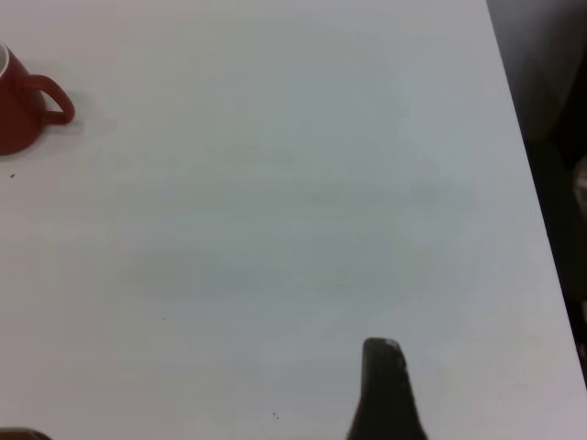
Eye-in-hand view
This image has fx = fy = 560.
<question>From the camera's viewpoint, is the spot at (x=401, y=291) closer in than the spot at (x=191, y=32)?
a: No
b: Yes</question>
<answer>b</answer>
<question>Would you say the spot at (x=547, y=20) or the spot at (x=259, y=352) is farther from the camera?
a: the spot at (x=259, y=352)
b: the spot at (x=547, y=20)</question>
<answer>b</answer>
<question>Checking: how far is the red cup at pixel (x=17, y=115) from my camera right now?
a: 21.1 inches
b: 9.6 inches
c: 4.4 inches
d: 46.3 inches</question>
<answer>a</answer>
